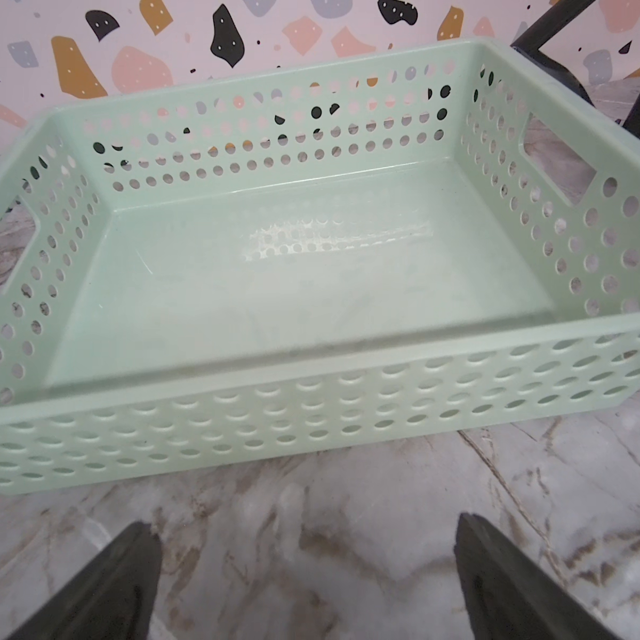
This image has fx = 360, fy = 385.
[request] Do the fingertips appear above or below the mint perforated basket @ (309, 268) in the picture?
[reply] below
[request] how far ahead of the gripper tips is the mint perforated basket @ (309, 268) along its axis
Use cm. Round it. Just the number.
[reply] 18
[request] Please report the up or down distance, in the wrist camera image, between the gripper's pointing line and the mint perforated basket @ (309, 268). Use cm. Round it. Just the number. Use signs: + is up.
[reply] 1
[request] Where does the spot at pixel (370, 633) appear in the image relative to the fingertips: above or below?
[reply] below
